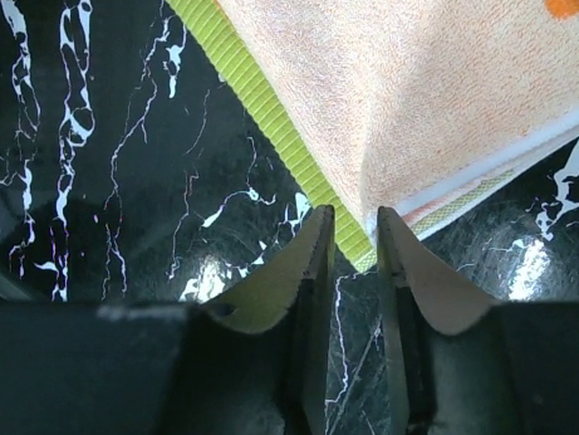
Input: Are the gripper fingertips closer than 0.1 meters to the towel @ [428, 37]?
Output: Yes
